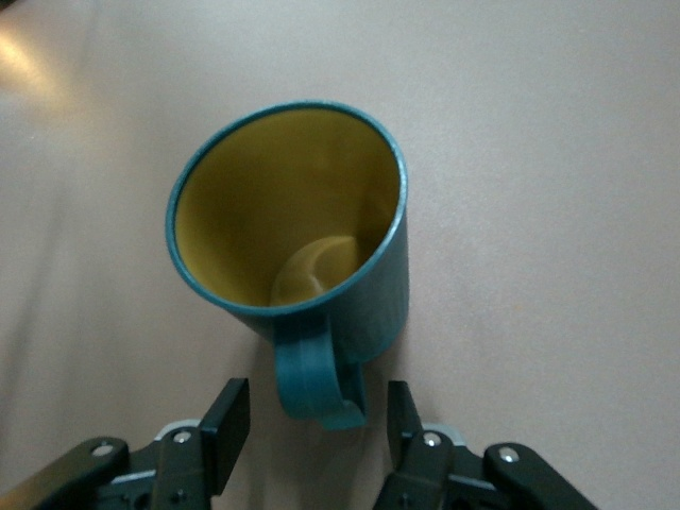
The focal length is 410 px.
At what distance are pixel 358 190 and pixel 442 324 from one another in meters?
0.079

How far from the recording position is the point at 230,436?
5.28 inches

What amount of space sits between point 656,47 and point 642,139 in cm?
7.8

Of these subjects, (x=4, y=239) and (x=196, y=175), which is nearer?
(x=196, y=175)

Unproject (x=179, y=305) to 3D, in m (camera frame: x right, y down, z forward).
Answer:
(-0.093, 0.026, 0.233)

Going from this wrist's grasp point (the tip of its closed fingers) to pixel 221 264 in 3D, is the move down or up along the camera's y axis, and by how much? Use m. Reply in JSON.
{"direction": "up", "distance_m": 0.060}

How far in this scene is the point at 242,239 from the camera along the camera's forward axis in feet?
0.585

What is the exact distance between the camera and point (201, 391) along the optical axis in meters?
0.208

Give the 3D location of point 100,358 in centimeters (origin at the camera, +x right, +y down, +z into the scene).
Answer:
(-13.5, 5.5, 22.7)

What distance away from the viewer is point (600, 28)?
0.275 meters

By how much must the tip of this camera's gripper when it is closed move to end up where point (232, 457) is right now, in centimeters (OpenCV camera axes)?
(-2.7, 0.4, -2.7)

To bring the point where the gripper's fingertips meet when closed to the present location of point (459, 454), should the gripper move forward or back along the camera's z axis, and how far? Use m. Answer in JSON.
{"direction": "back", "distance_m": 0.048}

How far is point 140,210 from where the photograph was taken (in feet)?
0.889

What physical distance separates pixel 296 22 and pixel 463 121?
0.572 ft

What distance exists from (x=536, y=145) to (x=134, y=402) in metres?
0.265

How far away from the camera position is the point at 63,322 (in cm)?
24.2

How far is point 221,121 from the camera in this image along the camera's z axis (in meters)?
0.297

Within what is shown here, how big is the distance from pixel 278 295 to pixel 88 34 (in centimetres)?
35.1

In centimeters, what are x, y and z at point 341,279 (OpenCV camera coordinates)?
(-0.1, 1.0, 21.2)

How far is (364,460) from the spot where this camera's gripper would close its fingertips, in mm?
38

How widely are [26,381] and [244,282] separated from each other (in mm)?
151

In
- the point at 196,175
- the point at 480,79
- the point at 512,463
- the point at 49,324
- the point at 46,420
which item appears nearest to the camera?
the point at 512,463

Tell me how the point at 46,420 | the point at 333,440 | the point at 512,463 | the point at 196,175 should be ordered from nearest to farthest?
the point at 512,463 < the point at 196,175 < the point at 333,440 < the point at 46,420

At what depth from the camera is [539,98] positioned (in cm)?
25.6

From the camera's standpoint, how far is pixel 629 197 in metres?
0.216

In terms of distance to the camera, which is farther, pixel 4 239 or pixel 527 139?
pixel 4 239

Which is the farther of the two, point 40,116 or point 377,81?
point 40,116
